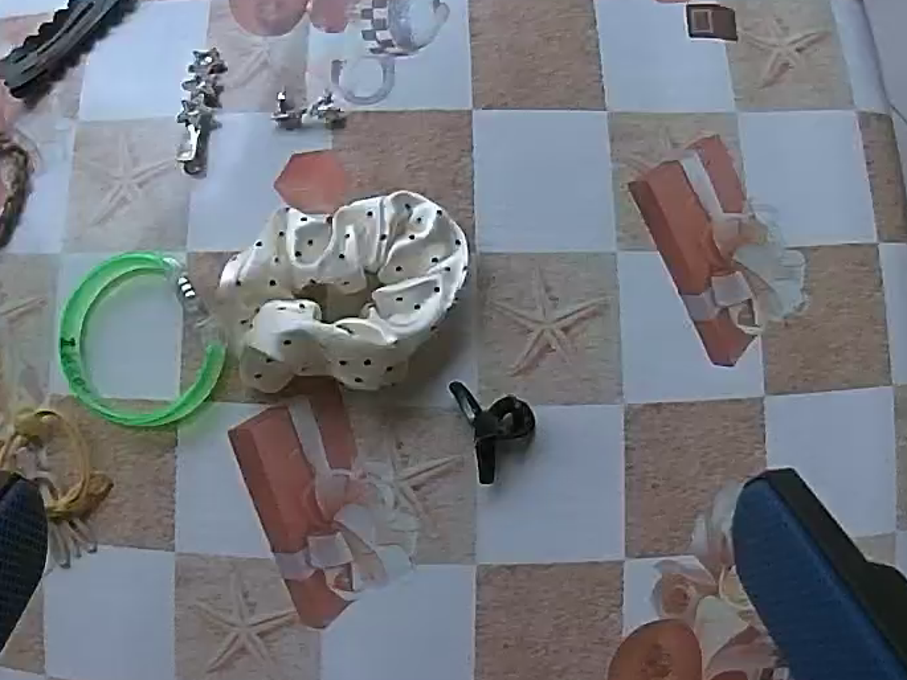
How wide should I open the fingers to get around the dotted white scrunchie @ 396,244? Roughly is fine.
10 centimeters
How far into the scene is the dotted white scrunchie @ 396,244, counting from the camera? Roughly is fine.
33 centimeters
